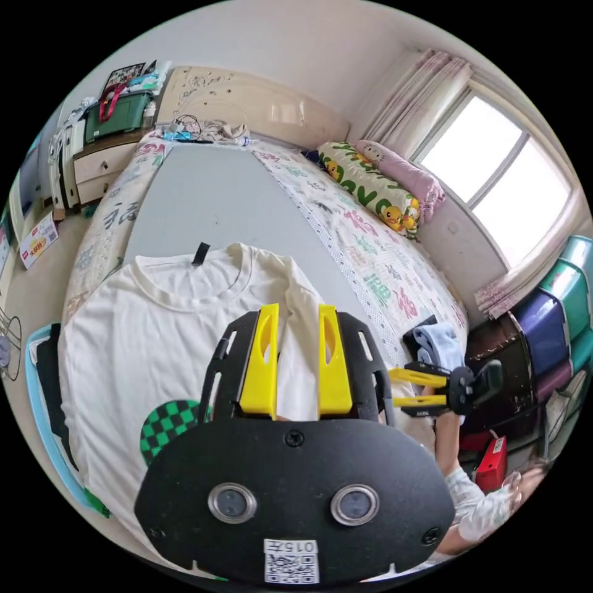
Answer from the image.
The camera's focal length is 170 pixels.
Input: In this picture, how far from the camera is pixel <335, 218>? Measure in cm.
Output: Looks like 92.3 centimeters.
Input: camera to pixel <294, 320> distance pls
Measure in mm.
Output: 405 millimeters.
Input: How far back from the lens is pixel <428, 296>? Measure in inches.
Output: About 39.7 inches.
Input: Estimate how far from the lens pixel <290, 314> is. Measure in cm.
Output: Its depth is about 41.6 centimeters.
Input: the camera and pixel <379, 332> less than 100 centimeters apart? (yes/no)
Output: Yes
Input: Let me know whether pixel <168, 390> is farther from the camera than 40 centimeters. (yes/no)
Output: No
